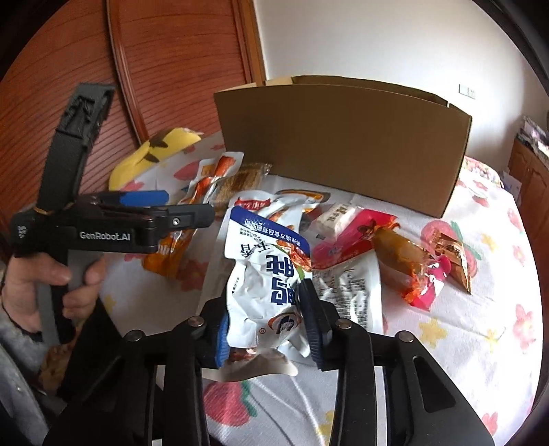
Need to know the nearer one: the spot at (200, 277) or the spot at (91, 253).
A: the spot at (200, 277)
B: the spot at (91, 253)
B
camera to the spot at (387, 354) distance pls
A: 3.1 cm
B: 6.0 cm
B
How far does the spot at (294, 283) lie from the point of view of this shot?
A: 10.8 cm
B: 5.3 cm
A
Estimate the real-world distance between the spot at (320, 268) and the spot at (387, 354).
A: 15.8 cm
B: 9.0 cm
B
